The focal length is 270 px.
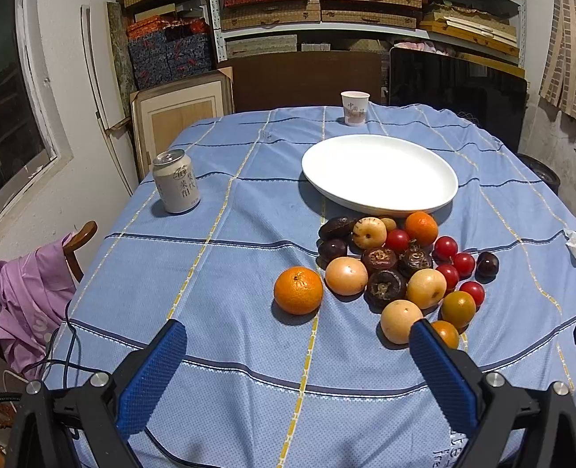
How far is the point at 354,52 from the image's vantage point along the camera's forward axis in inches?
47.36

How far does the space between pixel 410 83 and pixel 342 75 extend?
1.224 ft

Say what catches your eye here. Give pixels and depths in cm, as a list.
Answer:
- empty white plate (380, 172): 44.7 cm
- lone orange (299, 289): 24.2 cm
- drink can (175, 181): 37.6 cm
- paper cup (355, 108): 61.0 cm

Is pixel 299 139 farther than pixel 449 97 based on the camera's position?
No

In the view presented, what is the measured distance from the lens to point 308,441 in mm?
163

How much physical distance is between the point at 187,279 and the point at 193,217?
12.7 centimetres

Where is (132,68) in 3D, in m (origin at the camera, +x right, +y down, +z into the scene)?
(-0.997, -1.068, 1.294)

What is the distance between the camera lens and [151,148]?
57.33 inches

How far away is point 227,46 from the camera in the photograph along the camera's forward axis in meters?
1.243

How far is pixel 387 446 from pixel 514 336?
0.180 m

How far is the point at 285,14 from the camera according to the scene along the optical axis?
3.562ft

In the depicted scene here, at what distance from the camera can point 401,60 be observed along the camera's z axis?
1127mm

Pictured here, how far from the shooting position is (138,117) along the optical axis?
135.8cm

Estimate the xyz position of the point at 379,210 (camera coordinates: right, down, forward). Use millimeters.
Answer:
(114, -30, 325)

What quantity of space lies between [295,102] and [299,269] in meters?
1.358

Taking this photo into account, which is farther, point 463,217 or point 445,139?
point 445,139

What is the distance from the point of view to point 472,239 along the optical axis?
31.3 cm

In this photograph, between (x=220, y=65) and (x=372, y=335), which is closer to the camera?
(x=372, y=335)
